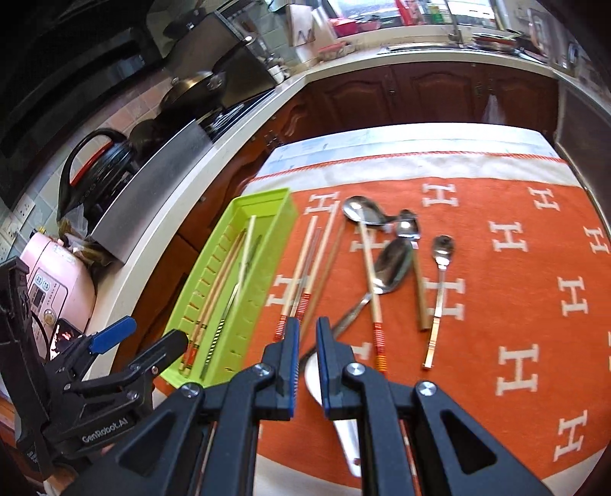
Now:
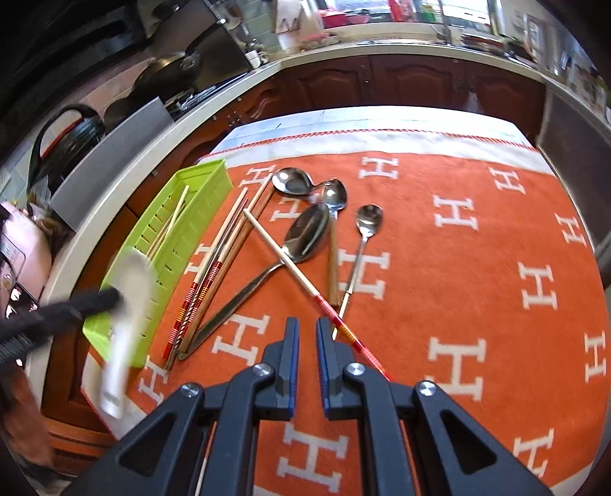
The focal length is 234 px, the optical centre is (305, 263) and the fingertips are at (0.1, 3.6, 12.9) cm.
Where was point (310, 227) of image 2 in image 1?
[397, 259]
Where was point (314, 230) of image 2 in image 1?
[401, 262]
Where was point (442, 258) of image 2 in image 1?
[503, 280]
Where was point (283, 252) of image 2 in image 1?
[373, 283]
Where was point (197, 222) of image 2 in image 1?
[273, 253]
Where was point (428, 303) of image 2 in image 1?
[496, 319]
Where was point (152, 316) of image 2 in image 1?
[238, 350]
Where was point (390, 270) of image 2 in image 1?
[466, 294]
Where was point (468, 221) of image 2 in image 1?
[519, 244]
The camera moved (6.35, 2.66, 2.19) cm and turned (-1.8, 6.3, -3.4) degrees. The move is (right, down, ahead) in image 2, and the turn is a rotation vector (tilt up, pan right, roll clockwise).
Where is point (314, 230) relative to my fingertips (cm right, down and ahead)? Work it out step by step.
In image 1: (401, 262)
Lens distortion: too large to triangulate
Depth ≈ 20.6 cm
Right of the camera = (x − centre x) × depth ÷ focal length = (314 − 305) × 20.6 ÷ 234 = 0.8 cm
Down from the camera = (y − centre y) × depth ÷ focal length = (230 − 263) × 20.6 ÷ 234 = -2.9 cm
From the fingertips = (right, down, depth) − fingertips = (0.8, -2.9, 20.6) − (0.1, 3.6, 12.9) = (0.7, -6.5, 7.7) cm
Between the fingers? no
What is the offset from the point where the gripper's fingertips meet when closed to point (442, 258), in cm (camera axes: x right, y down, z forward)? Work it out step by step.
In image 1: (503, 280)
Lens distortion: too large to triangulate
Depth ≈ 17.5 cm
Right of the camera ≈ 11.6 cm
Down from the camera ≈ -0.4 cm
From the fingertips = (right, down, depth) − fingertips = (11.6, -0.4, 17.5) − (0.1, 3.6, 12.9) = (11.5, -4.0, 4.6) cm
Between the fingers? no
